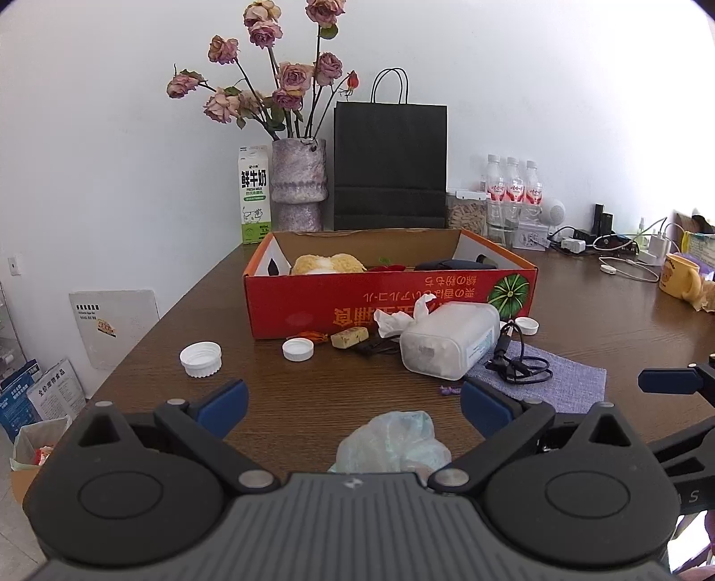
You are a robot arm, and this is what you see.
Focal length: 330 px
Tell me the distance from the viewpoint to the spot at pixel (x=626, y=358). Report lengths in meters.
Around 0.288 m.

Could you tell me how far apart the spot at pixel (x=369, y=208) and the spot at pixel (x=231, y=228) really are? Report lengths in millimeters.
Around 383 mm.

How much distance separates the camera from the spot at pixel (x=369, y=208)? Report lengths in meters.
I'd say 0.729 m.

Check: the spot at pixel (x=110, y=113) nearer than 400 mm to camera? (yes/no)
no

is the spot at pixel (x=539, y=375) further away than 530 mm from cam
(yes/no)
no

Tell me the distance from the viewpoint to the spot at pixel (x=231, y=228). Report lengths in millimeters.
It's roughly 846 mm from the lens.

